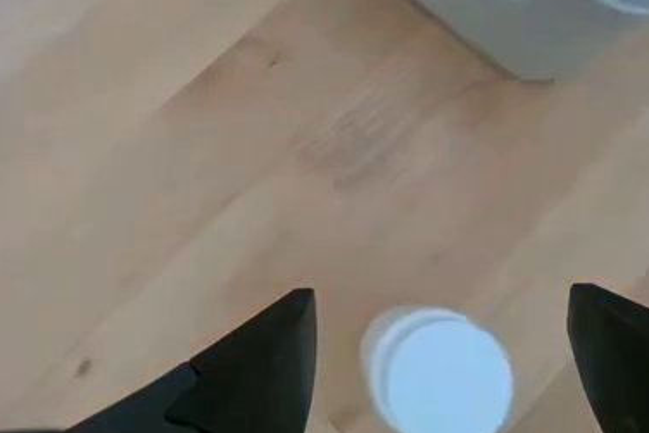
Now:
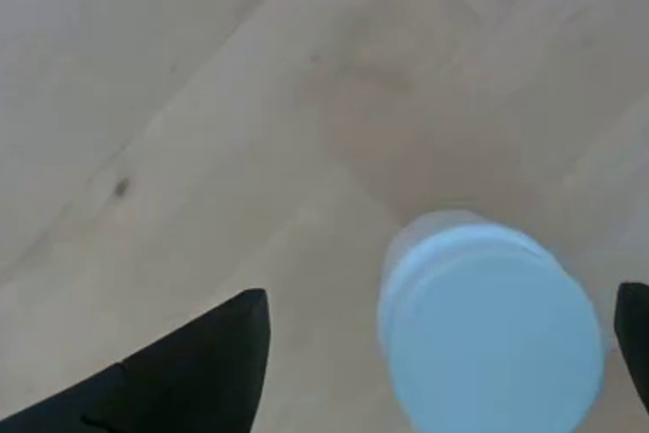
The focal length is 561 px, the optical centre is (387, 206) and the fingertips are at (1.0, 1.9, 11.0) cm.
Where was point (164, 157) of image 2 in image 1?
[121, 343]
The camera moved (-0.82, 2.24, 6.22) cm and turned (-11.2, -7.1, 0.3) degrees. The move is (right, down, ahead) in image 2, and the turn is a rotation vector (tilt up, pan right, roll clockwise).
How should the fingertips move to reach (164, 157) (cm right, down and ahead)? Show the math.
Same point in image 1: (121, 343)
Lens distortion: small
Corrected for the turn = (121, 343) rotated by (11.2, 7.1, -0.3) degrees = (208, 228)
Shift in y = 228 - 157 = 71 px
Pixels from centre = 228 - 206 = 22 px
Depth = (focal length * move down - pixels from centre * move ahead) / shift = (561 * 2.24 - 22 * 6.22) / 71 = (1256.64 - 136.84) / 71 = 1119.8 / 71 = 15.8 cm
Right of the camera = (x - centre x) * depth / focal length = (164 - 387) * 15.8 / 561 = -6.3 cm
Down from the camera = (y - centre y) * depth / focal length = (157 - 206) * 15.8 / 561 = -1.4 cm
Offset = (right, down, depth) - fingertips = (-6.3, -1.4, 15.8) - (1.0, 1.9, 11.0) = (-7.3, -3.3, 4.8) cm
Is that point where the fingertips would close? no
